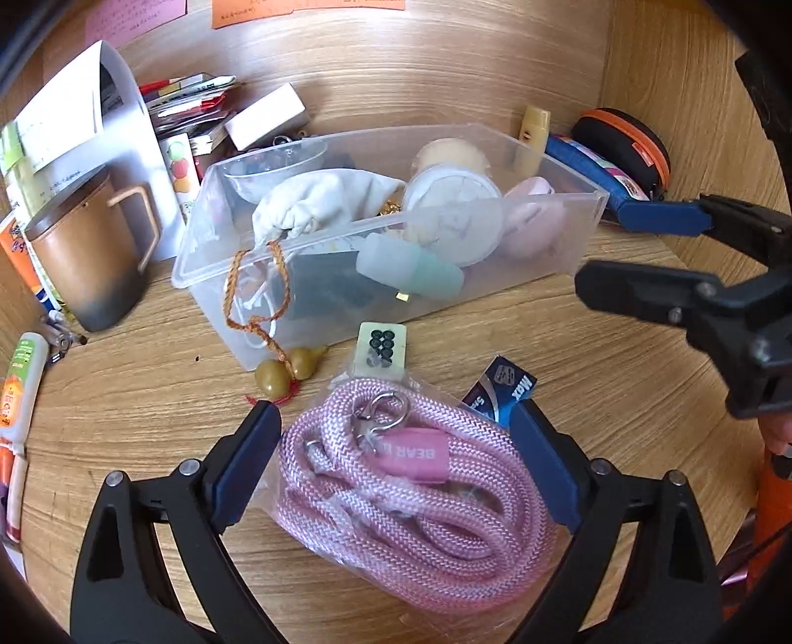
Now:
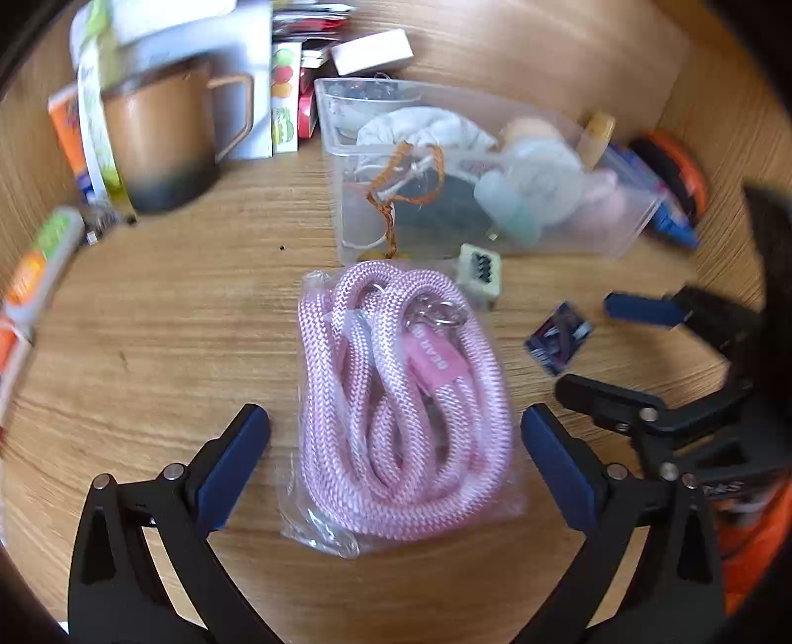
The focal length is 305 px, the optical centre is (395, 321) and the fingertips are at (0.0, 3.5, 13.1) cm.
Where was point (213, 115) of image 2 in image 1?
[128, 226]
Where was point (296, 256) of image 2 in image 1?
[209, 366]
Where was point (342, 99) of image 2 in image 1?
[243, 177]
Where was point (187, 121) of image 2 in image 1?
[100, 244]
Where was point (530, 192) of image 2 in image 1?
[434, 239]
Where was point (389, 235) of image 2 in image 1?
[272, 346]
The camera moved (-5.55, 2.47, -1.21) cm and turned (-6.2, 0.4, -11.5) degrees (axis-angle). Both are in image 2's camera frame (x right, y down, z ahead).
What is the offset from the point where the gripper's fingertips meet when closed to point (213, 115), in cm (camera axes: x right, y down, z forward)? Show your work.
Same point in image 1: (128, 226)
Lens distortion: too large to triangulate
Depth ≈ 16.7 cm
Right of the camera ≈ -14.4 cm
Down from the camera ≈ -16.2 cm
From the fingertips = (right, down, depth) − fingertips = (-14.4, -16.2, 16.7) − (0.0, 3.5, 13.1) = (-14.4, -19.7, 3.6) cm
Between the fingers? no
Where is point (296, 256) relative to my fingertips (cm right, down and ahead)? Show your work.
Same point in image 1: (209, 366)
Lens distortion: too large to triangulate
Depth ≈ 16.6 cm
Right of the camera ≈ -5.7 cm
Down from the camera ≈ -3.7 cm
From the fingertips = (right, down, depth) − fingertips = (-5.7, -3.7, 16.6) − (0.0, 3.5, 13.1) = (-5.7, -7.2, 3.5) cm
Between the fingers? no
